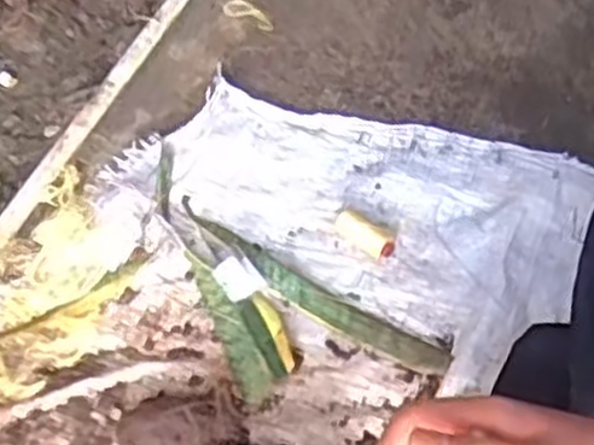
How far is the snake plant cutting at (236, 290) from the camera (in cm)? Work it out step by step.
Edges: (162, 141), (275, 393)
Physical size ≈ 24.4 cm
Apparent size = √((275 − 162)² + (393 − 141)²) = 276 px
Focal length ≈ 890 px
Depth = focal length × physical size ÷ apparent size = 890 × 24.4 ÷ 276 = 78.7 cm
